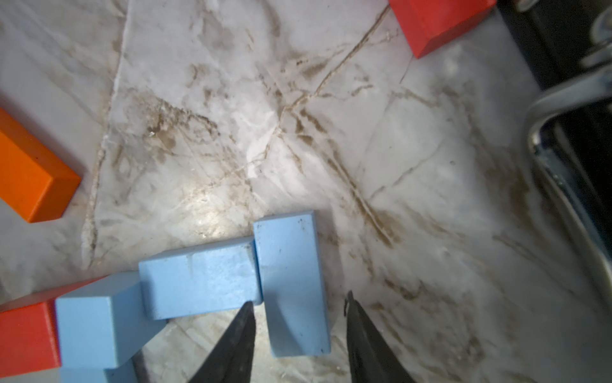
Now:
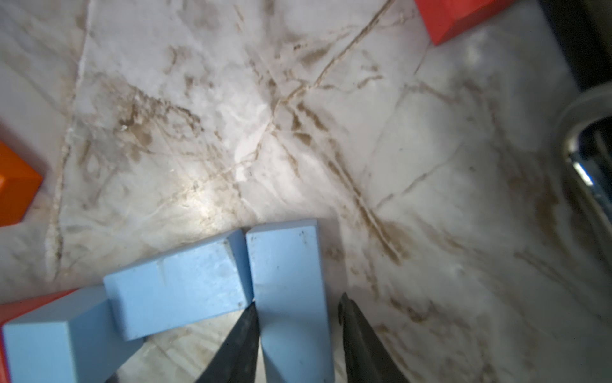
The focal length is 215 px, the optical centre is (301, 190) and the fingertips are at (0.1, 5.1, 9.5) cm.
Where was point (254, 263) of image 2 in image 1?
[259, 247]
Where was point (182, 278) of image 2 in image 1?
[206, 273]
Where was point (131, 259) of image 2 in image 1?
[157, 249]
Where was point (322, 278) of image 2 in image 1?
[318, 259]
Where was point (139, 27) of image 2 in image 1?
[165, 49]
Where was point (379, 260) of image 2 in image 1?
[373, 244]
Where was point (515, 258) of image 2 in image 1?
[494, 241]
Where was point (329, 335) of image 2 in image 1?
[324, 310]
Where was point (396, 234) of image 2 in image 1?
[387, 221]
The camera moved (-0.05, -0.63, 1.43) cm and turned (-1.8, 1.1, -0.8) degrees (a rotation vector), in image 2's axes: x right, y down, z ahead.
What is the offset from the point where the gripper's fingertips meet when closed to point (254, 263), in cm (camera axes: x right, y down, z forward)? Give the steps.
Same point in image 1: (259, 247)
Lens distortion: small
With the camera's turn undone = (259, 247) rotated by (1.8, -1.1, 0.8) degrees = (254, 239)
Disparity in y = 239 - 263 = -24 px
Pixels from centre = 239 - 190 = 49 px
Depth = (focal length * move down - pixels from centre * move ahead) / disparity = (215 * (-0.63) - 49 * 1.43) / (-24) = (-135.45 - 70.07) / (-24) = -205.52 / (-24) = 8.6 cm
Right of the camera: about -1.9 cm
Down from the camera: about 2.7 cm
From the fingertips = (right, down, depth) - fingertips = (-1.9, 2.7, 8.6) - (0.1, 5.1, 9.5) = (-2.0, -2.4, -0.9) cm
Between the fingers? no
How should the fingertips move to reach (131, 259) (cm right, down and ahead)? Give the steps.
Same point in image 1: (157, 249)
Lens distortion: small
With the camera's turn undone = (157, 249) rotated by (1.8, -1.1, 0.8) degrees = (151, 240)
Disparity in x = 151 - 131 = 20 px
Pixels from centre = 151 - 301 = -150 px
Depth = (focal length * move right - pixels from centre * move ahead) / disparity = (215 * (-0.05) - (-150) * 1.43) / 20 = (-10.75 - (-214.5)) / 20 = 203.75 / 20 = 10.2 cm
Right of the camera: about -8.1 cm
Down from the camera: about 3.1 cm
From the fingertips = (right, down, depth) - fingertips = (-8.1, 3.1, 10.2) - (0.1, 5.1, 9.5) = (-8.2, -2.0, 0.7) cm
Between the fingers? no
